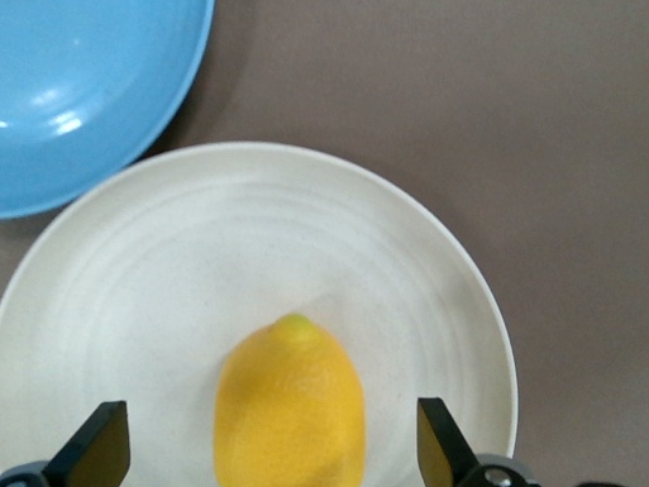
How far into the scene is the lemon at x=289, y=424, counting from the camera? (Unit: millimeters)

190mm

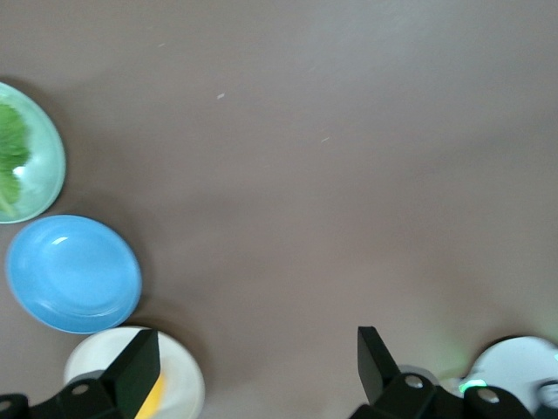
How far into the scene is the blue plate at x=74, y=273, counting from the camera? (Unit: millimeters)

533mm

